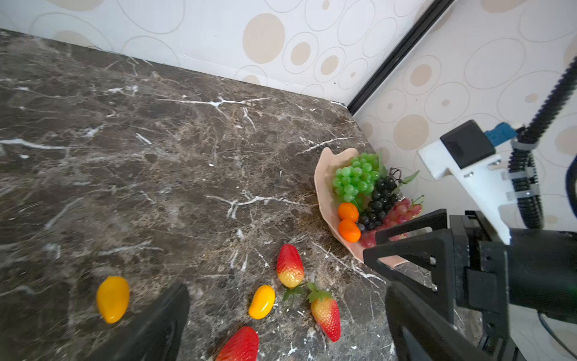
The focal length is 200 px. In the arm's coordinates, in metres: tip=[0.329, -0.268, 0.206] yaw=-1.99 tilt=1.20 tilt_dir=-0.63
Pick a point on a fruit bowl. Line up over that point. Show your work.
Fruit bowl: at (323, 187)
Going straight down, the gripper lands at: (203, 332)
Gap right in the image ≈ 0.184 m
Gap up in the image ≈ 0.238 m
Image right, in the arm's axes = (cos(yaw), sin(yaw)) = (cos(-1.99), sin(-1.99)) = (-0.407, -0.913)
Image up, in the arm's axes = (-sin(yaw), cos(yaw)) = (0.913, -0.407)
Move = gap right * image right + gap up * image up = 0.184 * (-0.407, -0.913) + 0.238 * (0.913, -0.407) = (0.142, -0.265) m
New position = tip + move = (0.329, -0.268) + (0.142, -0.265) = (0.471, -0.533) m
Length of the move = sqrt(0.142^2 + (-0.265)^2) = 0.301 m
Lined up before the move (within 0.02 m)? 0.301 >= 0.02, so no
